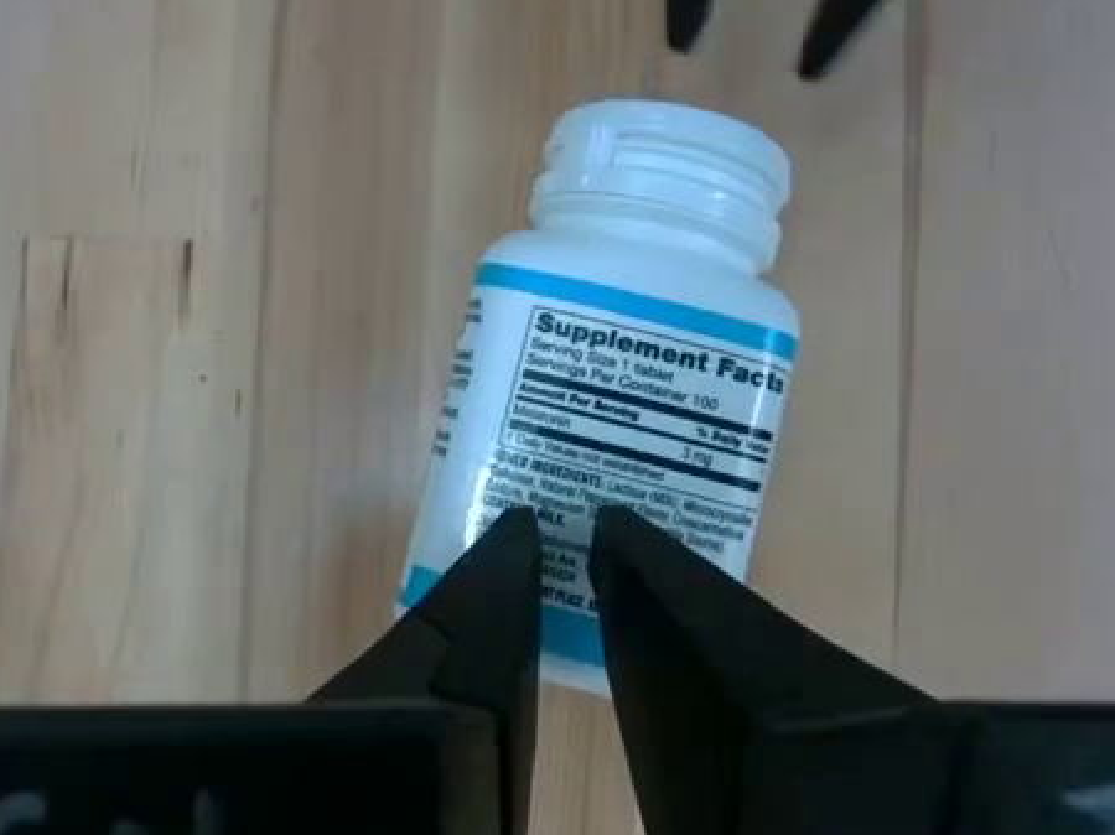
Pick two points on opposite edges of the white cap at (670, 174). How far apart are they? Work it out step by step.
Physical span ≈ 3.2 cm
Edges: (545, 147), (787, 201)
Apparent span = √((787 - 545)² + (201 - 147)²) = 248 px
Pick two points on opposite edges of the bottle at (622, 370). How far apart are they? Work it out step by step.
Physical span ≈ 7.4 cm
Edges: (549, 676), (685, 108)
Apparent span = √((685 - 549)² + (676 - 108)²) = 584 px
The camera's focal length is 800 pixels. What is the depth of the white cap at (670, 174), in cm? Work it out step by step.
Distance from the camera = focal length · physical span / apparent span = 800 · 3.2 / 248 = 10.3 cm
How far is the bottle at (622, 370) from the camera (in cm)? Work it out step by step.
Distance from the camera = focal length · physical span / apparent span = 800 · 7.4 / 584 = 10.1 cm
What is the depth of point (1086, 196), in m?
0.137
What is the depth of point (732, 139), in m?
0.101
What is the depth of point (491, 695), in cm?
6.0
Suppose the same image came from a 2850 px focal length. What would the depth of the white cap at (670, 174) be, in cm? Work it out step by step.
Distance from the camera = focal length · physical span / apparent span = 2850 · 3.2 / 248 = 36.8 cm
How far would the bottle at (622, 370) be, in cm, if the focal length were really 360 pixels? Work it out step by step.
Distance from the camera = focal length · physical span / apparent span = 360 · 7.4 / 584 = 4.6 cm
